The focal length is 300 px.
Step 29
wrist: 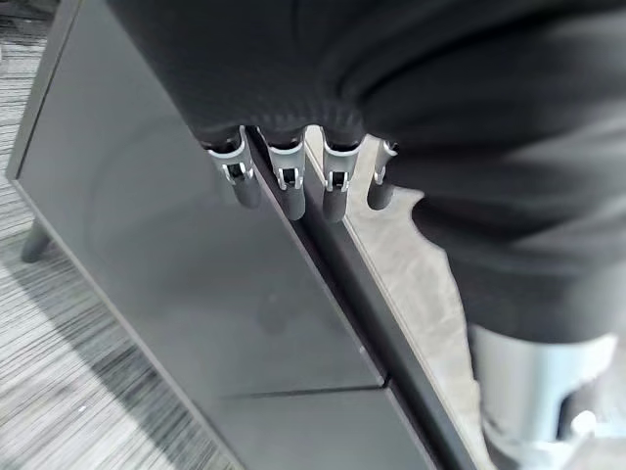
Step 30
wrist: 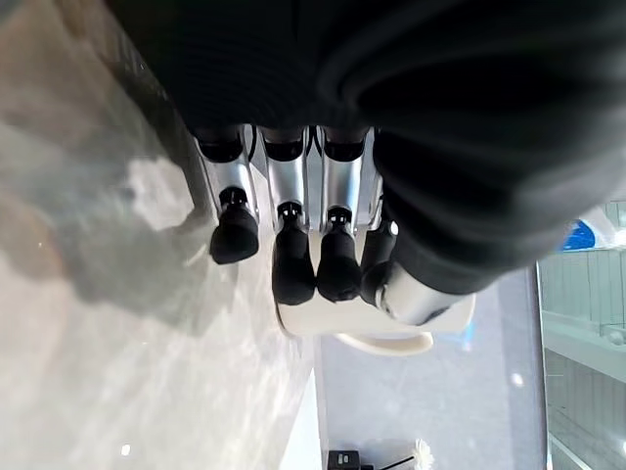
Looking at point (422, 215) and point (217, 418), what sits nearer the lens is point (422, 215).
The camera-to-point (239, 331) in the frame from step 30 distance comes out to 15.0 cm.
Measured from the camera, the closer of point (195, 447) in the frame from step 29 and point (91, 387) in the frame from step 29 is point (91, 387) in the frame from step 29.
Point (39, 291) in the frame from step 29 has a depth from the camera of 56.5 cm.
